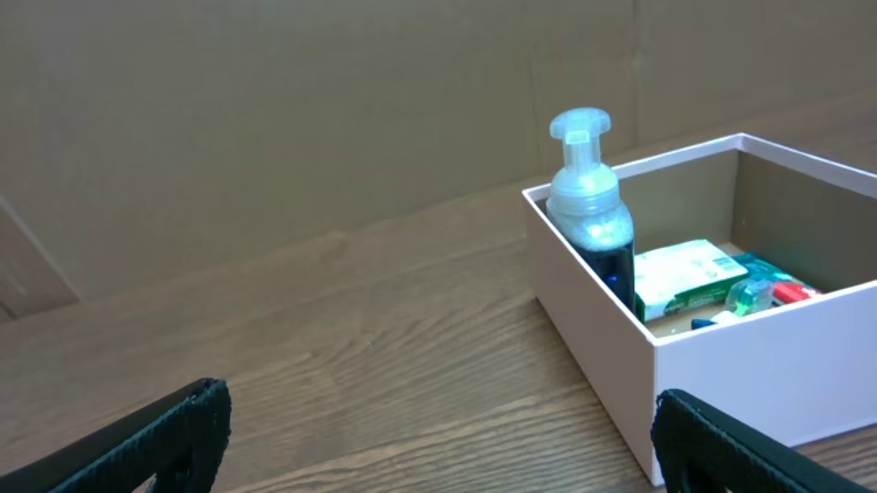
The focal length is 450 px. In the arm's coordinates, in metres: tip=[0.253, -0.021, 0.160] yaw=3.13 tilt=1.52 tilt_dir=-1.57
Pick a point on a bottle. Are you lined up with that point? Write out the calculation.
Bottle: pixel (589, 214)
Where the gripper would land if it went straight down: below the picture
Gap right in the picture ~ 0.083 m
Gap up in the picture ~ 0.186 m
Picture right, in the arm's axes = (cos(yaw), sin(yaw)) = (cos(3.13), sin(3.13)) = (-1.000, 0.012)
Picture up, in the arm's axes = (-sin(yaw), cos(yaw)) = (-0.012, -1.000)
Move = gap right * picture right + gap up * picture up = 0.083 * (-1.000, 0.012) + 0.186 * (-0.012, -1.000) = (-0.085, -0.185) m
Target = tip + move = (0.253, -0.021) + (-0.085, -0.185) = (0.168, -0.206) m
Length of the move = sqrt((-0.085)**2 + (-0.185)**2) = 0.204 m
Lined up (within 0.02 m)? 0.204 >= 0.02, so no
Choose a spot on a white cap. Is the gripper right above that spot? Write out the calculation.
White cap: pixel (585, 180)
Where the gripper would land if it went straight down: below the picture
Gap right in the picture ~ 0.084 m
Gap up in the picture ~ 0.195 m
Picture right, in the arm's axes = (cos(yaw), sin(yaw)) = (cos(3.13), sin(3.13)) = (-1.000, 0.012)
Picture up, in the arm's axes = (-sin(yaw), cos(yaw)) = (-0.012, -1.000)
Move = gap right * picture right + gap up * picture up = 0.084 * (-1.000, 0.012) + 0.195 * (-0.012, -1.000) = (-0.086, -0.194) m
Target = tip + move = (0.253, -0.021) + (-0.086, -0.194) = (0.167, -0.215) m
Length of the move = sqrt((-0.086)**2 + (-0.194)**2) = 0.212 m
Lined up (within 0.02 m)? 0.212 >= 0.02, so no
